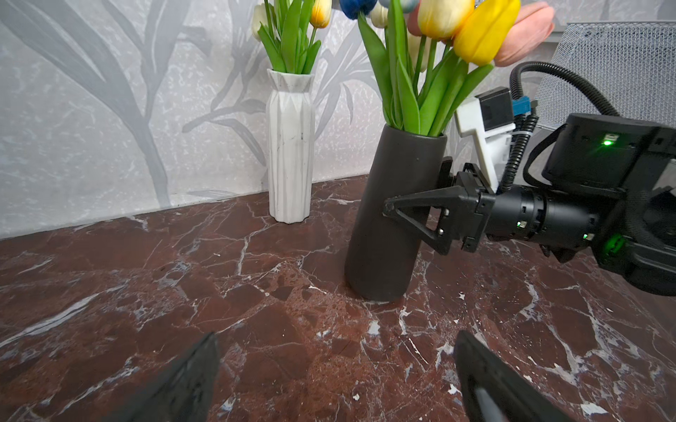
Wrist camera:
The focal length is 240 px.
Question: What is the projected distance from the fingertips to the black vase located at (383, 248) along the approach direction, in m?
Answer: Around 0.174 meters to go.

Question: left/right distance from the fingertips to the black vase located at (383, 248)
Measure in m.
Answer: Roughly 0.060 meters to the right.

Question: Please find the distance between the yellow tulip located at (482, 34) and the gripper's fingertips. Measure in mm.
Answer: About 231 millimeters.

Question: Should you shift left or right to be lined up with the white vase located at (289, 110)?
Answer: Hmm, left.

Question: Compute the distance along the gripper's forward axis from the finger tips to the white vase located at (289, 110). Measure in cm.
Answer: Approximately 32.4 centimeters.

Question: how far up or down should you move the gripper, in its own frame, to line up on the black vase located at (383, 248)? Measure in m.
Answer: The up/down offset of the black vase located at (383, 248) from the tool axis, in the tool frame, is 0.079 meters down.

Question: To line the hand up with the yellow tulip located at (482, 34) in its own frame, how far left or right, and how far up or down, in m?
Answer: It's 0.117 meters to the right and 0.120 meters up in the gripper's frame.

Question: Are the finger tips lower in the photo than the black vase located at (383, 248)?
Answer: Yes.

